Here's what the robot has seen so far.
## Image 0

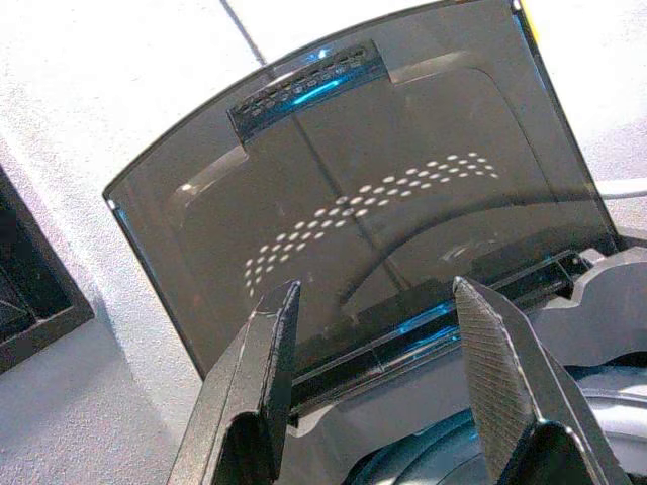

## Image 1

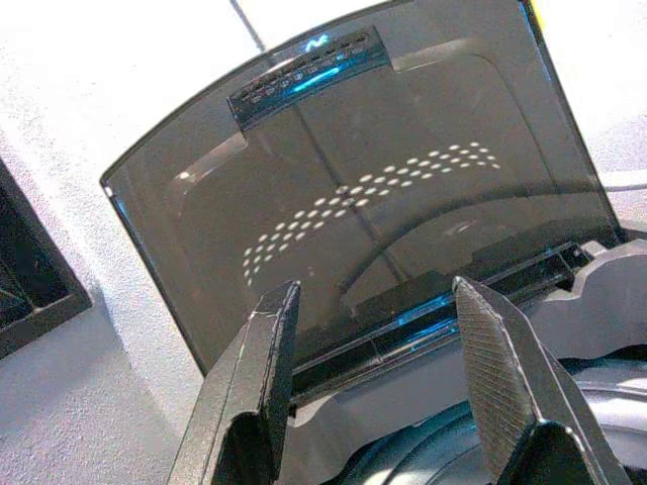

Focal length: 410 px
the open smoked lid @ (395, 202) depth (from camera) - 38.0 centimetres
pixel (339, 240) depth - 38.4 centimetres
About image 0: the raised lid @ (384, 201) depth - 38.1 centimetres
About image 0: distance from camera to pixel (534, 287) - 38.5 centimetres
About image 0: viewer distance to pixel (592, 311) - 35.8 centimetres
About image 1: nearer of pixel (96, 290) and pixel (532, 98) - pixel (532, 98)
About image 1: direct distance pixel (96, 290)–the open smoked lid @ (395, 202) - 39.0 centimetres
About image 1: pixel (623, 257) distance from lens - 34.3 centimetres
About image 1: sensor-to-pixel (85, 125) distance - 49.1 centimetres
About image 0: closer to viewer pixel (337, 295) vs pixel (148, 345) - pixel (337, 295)
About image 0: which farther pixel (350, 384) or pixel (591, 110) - pixel (591, 110)
